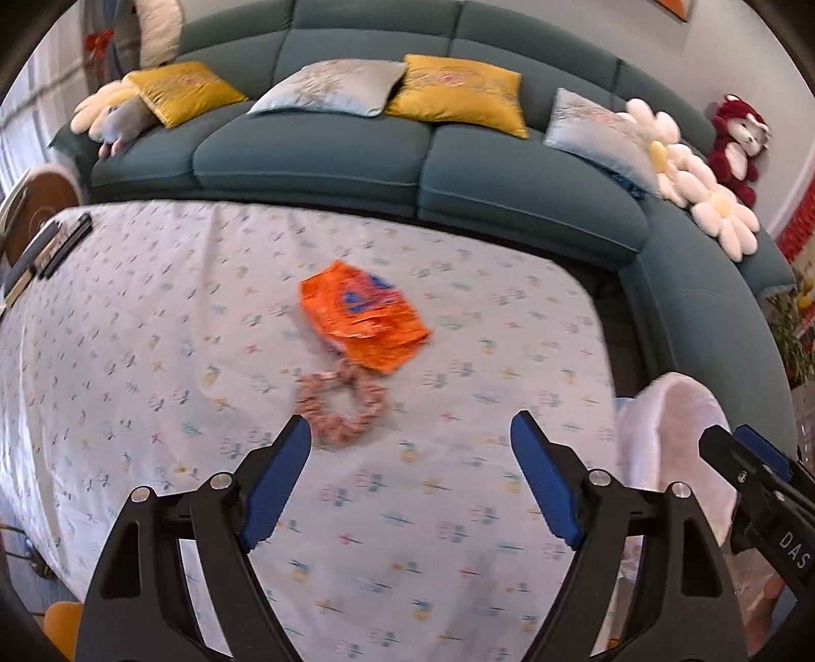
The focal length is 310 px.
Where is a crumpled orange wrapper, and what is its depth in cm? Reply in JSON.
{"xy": [364, 316], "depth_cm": 27.8}
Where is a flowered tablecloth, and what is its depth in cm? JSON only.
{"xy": [459, 509], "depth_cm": 22.0}
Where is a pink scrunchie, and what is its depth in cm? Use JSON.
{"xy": [339, 405], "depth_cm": 25.9}
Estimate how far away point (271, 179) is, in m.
0.73
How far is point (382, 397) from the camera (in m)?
0.26
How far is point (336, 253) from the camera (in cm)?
36.4
